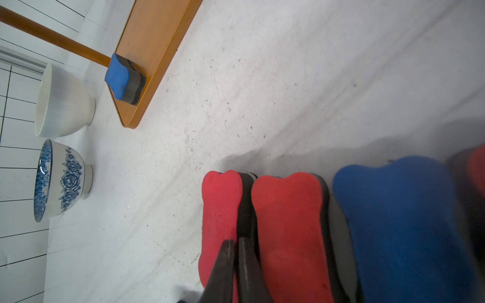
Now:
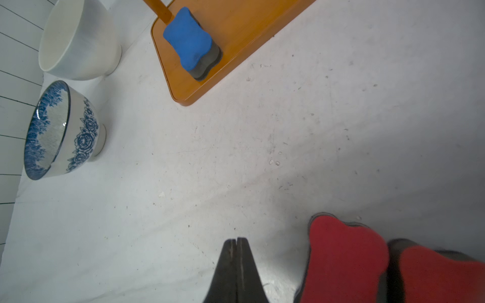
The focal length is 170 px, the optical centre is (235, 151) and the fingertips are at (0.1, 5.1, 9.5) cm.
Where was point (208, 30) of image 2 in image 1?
[135, 63]
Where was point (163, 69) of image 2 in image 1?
[115, 105]
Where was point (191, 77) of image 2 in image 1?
[128, 103]
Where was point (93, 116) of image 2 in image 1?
[75, 159]
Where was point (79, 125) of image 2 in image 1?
[62, 169]
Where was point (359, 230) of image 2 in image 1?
[227, 174]
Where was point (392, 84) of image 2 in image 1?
[249, 54]
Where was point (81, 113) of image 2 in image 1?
[63, 159]
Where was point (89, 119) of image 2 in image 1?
[71, 162]
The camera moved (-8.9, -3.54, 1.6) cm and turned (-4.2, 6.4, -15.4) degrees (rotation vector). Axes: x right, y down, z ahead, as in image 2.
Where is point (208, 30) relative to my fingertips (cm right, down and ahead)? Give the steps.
Match in image 1: (135, 63)
Lens distortion: small
Corrected for the turn = (135, 63) rotated by (4.2, -6.4, 15.4) degrees = (135, 10)
Disparity in x = 135 - 208 = -73 px
Pixels from centre = 135 - 235 = -100 px
Depth = (focal length · move right - pixels from centre · move ahead) / disparity = (170 · (-8.9) - (-100) · 1.6) / (-73) = (-1513 - (-160)) / (-73) = -1353 / (-73) = 18.5 cm
Right of the camera ≈ -3.0 cm
Down from the camera ≈ -12.4 cm
Offset = (right, down, depth) - fingertips = (-3.0, -12.4, 18.5) - (0.1, 5.1, 9.5) = (-3.1, -17.5, 9.0) cm
Would the fingertips close on that exact spot? no
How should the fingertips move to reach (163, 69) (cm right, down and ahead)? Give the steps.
Match in image 1: (115, 105)
Lens distortion: small
Corrected for the turn = (115, 105) rotated by (4.2, -6.4, 15.4) degrees = (101, 50)
Disparity in x = 101 - 163 = -62 px
Pixels from centre = 101 - 235 = -134 px
Depth = (focal length · move right - pixels from centre · move ahead) / disparity = (170 · (-8.9) - (-134) · 1.6) / (-62) = (-1513 - (-214.4)) / (-62) = -1298.6 / (-62) = 20.9 cm
Right of the camera ≈ -9.0 cm
Down from the camera ≈ -9.5 cm
Offset = (right, down, depth) - fingertips = (-9.0, -9.5, 20.9) - (0.1, 5.1, 9.5) = (-9.1, -14.6, 11.4) cm
Would the fingertips close on that exact spot? no
